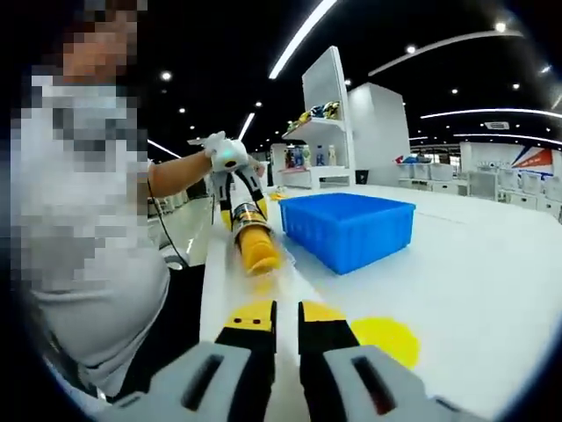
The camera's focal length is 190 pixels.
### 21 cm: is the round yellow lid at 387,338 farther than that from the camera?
nope

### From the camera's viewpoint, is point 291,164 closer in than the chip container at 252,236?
nope

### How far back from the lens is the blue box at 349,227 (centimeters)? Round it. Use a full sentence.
Along the camera's viewing axis, the blue box at 349,227 is 20 cm out.

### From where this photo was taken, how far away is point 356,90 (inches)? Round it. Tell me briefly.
Point 356,90 lies at roughly 109 in from the camera.

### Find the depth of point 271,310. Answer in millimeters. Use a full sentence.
From where the picture was taken, point 271,310 is about 87 mm away.

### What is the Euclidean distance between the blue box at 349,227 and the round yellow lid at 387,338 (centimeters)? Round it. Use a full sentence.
Measured in 3D, the distance from the blue box at 349,227 to the round yellow lid at 387,338 is 13 cm.

